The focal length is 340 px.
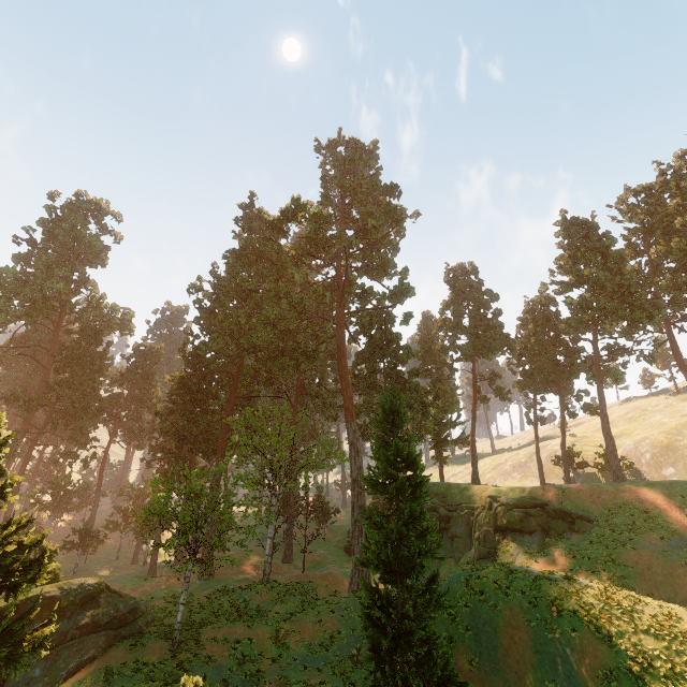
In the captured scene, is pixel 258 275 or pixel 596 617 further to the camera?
pixel 258 275

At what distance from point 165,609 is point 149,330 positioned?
5602 cm

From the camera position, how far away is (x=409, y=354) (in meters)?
42.0

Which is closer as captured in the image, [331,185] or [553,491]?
[553,491]

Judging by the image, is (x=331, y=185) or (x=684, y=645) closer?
(x=684, y=645)

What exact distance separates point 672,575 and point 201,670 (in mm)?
28869

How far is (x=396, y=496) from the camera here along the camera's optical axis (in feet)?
63.2

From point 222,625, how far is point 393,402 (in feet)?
63.3

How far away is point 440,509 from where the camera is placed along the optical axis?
3684cm

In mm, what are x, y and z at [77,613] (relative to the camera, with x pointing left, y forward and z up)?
(15807, 20438, -16063)

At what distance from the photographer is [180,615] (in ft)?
67.3

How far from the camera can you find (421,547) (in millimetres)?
19281

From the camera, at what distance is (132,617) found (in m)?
22.7

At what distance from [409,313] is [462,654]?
30902 millimetres

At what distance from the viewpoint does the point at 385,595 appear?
53.2ft

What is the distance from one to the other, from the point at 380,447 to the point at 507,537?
20.3 m

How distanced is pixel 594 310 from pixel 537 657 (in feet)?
112

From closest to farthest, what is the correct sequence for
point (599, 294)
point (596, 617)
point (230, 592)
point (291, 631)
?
point (596, 617) < point (291, 631) < point (230, 592) < point (599, 294)

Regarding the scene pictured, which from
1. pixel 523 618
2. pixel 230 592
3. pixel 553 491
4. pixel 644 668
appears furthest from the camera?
pixel 553 491

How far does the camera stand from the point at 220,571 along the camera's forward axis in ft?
115

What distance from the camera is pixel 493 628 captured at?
19.0 metres

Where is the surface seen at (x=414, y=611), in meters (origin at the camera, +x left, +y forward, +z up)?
(-3.01, 14.48, -11.29)

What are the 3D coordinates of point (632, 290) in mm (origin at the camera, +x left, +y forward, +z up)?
(-29240, 34719, 5371)
